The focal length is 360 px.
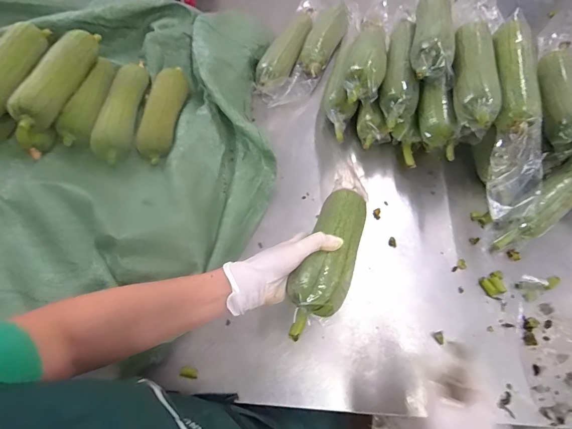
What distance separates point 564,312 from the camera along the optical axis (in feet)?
1.73

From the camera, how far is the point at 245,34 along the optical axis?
2.390 feet

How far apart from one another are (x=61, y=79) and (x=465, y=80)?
664mm

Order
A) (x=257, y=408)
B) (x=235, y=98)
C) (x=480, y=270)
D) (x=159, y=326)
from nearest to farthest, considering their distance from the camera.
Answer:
(x=159, y=326) < (x=257, y=408) < (x=480, y=270) < (x=235, y=98)

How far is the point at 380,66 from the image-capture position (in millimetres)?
598

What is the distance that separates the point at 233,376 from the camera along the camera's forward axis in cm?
49.3

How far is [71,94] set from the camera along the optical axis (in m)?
0.64

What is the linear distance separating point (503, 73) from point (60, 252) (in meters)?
0.74

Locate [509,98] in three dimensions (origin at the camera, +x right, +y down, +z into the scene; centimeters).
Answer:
(33.5, -17.5, 53.8)

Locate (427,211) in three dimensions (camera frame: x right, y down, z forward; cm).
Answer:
(24.5, -0.5, 62.1)

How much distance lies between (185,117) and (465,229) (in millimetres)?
522

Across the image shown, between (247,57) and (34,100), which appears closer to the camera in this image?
(34,100)

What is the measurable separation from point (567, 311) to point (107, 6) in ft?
3.22

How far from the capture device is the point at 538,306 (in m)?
0.54

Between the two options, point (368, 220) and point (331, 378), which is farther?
point (368, 220)

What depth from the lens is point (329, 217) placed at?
1.533ft

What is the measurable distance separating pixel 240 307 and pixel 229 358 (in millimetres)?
148

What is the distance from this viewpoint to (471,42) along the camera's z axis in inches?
22.97

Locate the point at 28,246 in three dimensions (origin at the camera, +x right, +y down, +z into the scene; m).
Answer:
(-0.404, 0.050, 0.561)

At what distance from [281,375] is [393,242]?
10.60 inches

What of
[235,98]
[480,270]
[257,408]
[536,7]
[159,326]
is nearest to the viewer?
[159,326]

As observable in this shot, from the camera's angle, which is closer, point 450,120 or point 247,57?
point 450,120

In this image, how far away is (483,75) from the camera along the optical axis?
20.75 inches
